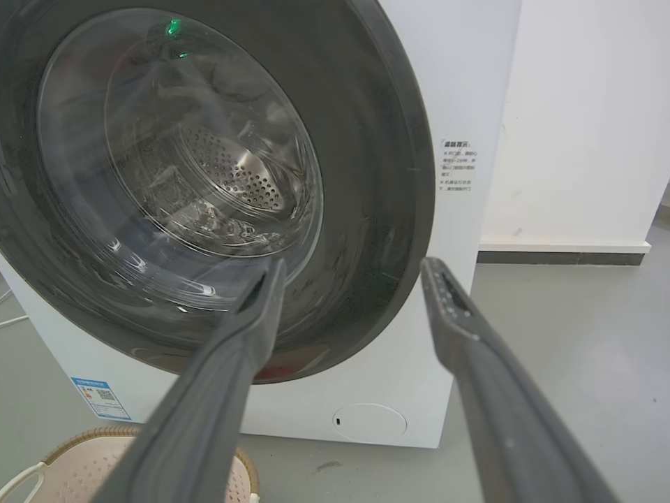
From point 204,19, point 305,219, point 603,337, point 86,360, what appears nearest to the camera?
point 204,19

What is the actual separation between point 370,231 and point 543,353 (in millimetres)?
695

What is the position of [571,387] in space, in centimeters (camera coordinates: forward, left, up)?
(69.0, -49.5, -28.5)

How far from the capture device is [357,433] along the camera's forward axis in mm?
583

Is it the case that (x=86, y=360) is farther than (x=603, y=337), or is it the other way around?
(x=603, y=337)

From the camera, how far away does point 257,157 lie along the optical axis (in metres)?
0.386

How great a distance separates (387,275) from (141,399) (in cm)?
53.3

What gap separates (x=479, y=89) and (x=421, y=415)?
0.467 meters

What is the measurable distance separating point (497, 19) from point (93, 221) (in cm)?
46.2

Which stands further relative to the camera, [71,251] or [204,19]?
[71,251]

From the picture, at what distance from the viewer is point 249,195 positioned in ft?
1.375

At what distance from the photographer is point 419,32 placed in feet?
0.837

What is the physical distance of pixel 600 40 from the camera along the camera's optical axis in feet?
2.346

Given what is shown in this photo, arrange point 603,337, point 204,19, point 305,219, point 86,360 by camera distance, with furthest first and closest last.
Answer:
point 603,337 → point 86,360 → point 305,219 → point 204,19

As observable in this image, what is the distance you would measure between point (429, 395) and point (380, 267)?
0.282 metres

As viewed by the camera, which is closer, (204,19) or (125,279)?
(204,19)

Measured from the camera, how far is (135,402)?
60.7 centimetres

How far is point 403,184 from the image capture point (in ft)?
0.884

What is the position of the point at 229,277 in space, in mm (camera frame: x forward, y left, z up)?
(431, 132, -32)

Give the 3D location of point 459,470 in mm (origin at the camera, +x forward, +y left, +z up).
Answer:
(568, -211, -372)

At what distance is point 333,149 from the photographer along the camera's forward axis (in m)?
0.285

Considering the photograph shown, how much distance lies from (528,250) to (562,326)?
0.276 meters

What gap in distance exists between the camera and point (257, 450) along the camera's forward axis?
616 millimetres
